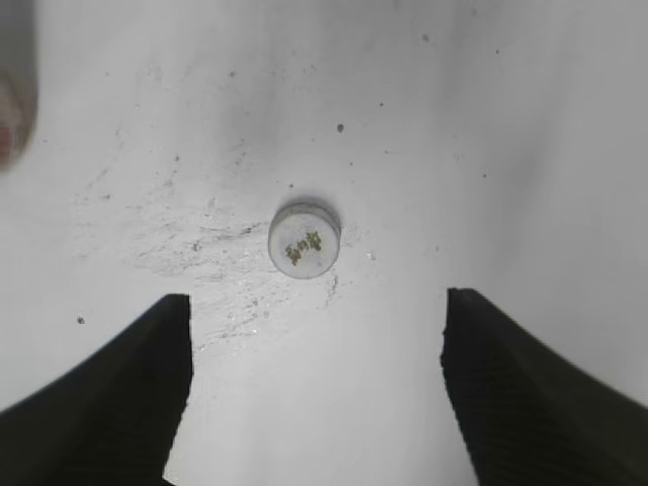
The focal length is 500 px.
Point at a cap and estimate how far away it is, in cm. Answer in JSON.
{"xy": [303, 239], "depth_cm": 19.7}
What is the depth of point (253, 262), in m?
0.21
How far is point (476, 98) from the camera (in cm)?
19.1
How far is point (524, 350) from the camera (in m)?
0.09
